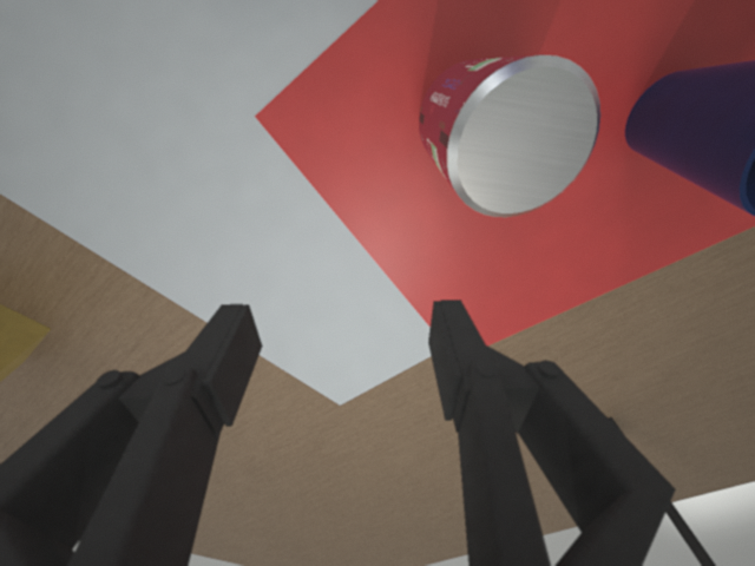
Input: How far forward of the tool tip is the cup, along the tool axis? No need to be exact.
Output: 12 cm forward.
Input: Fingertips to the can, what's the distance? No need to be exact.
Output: 12 cm, roughly.
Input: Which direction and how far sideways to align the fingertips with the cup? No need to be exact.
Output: Estimate: 21 cm to the right.
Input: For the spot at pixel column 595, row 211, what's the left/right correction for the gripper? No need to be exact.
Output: My estimate is 22 cm to the right.
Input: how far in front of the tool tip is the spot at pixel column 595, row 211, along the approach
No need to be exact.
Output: Roughly 19 cm ahead of the tips.
